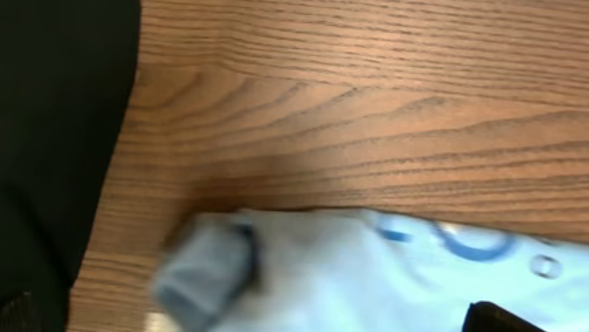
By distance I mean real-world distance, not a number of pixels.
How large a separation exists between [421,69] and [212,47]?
0.126m

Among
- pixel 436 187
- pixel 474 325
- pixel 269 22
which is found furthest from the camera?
pixel 436 187

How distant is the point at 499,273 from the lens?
0.300m

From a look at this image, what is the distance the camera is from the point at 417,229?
291 mm

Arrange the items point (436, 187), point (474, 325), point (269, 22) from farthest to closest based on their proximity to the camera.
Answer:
point (436, 187) > point (269, 22) > point (474, 325)

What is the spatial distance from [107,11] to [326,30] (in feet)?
0.425

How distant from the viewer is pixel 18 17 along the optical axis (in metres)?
0.245

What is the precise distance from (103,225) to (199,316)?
0.085 m

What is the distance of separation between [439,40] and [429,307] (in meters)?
0.170

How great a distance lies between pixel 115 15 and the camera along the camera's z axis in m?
0.251

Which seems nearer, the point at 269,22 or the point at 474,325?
the point at 474,325

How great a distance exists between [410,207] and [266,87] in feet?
0.387

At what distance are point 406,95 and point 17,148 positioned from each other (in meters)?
0.241

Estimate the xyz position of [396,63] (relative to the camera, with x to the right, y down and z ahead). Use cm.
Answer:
(6.0, -6.1, 27.2)

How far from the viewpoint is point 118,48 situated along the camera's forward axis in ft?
0.837

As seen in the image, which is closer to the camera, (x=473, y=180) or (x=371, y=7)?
(x=371, y=7)

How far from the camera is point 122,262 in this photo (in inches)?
11.18

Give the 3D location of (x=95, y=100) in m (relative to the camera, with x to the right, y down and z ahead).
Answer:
(-0.121, -0.040, 0.260)

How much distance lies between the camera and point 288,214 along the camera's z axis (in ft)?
0.933

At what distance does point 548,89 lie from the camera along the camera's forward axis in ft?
0.920

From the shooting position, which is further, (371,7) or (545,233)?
(545,233)

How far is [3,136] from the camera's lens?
0.843 ft

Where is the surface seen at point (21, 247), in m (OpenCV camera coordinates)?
(-0.173, 0.052, 0.267)
